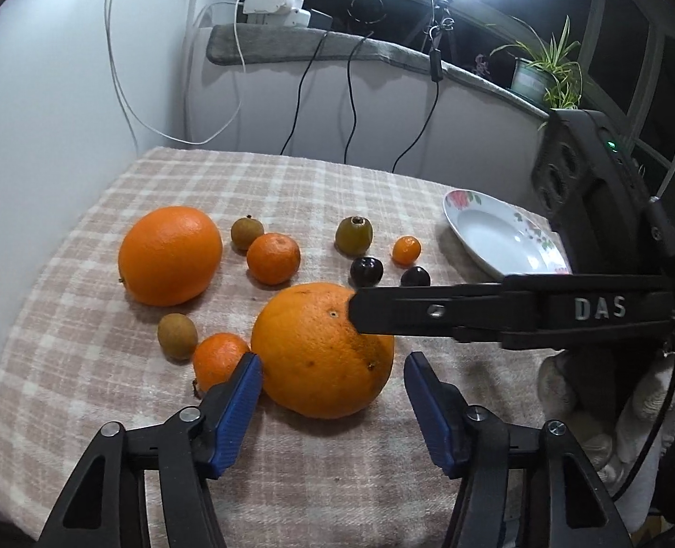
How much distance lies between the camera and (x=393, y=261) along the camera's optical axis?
0.834 ft

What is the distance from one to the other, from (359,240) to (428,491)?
19.0 centimetres

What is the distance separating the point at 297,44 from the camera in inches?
14.93

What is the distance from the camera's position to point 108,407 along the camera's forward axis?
112 mm

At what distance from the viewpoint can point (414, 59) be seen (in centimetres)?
40.6

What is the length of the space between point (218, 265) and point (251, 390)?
131 millimetres

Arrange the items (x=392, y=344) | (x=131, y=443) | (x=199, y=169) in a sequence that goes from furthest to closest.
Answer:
(x=199, y=169) > (x=392, y=344) > (x=131, y=443)

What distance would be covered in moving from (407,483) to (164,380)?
5.78 inches

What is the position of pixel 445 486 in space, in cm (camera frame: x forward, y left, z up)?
(12.1, -6.1, -11.8)

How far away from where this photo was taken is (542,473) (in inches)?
1.87

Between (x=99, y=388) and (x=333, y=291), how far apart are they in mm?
151

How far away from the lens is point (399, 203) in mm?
334

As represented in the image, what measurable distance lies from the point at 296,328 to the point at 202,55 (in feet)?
1.762

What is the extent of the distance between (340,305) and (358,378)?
35mm

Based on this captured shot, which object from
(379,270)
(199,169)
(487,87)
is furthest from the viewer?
(487,87)

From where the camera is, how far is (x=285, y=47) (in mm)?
382

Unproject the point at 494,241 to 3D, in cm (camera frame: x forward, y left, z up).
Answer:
(31.4, -19.1, 4.1)

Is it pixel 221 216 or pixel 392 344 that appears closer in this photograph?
pixel 392 344

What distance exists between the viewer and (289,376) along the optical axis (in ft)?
0.382

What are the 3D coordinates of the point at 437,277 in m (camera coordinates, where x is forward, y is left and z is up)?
(0.252, -0.091, -0.002)

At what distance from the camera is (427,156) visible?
559 millimetres

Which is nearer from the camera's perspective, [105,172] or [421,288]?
[421,288]

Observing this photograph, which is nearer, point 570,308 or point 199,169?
point 570,308
